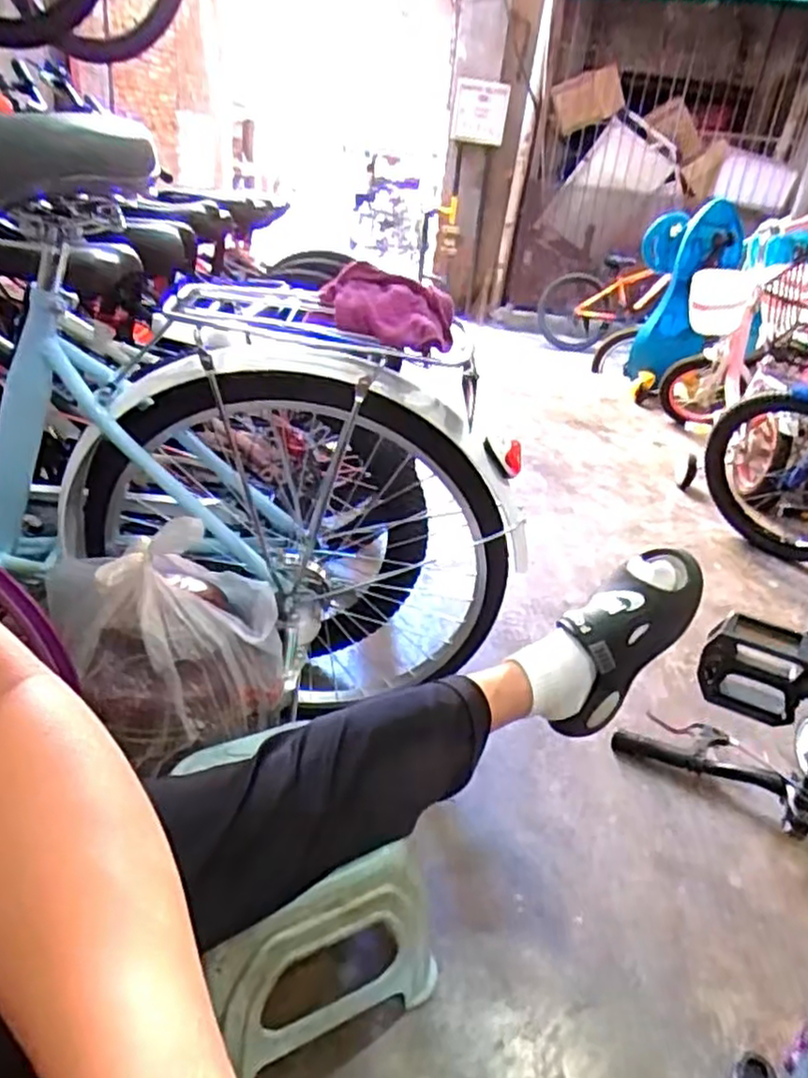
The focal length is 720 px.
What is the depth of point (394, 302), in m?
0.770
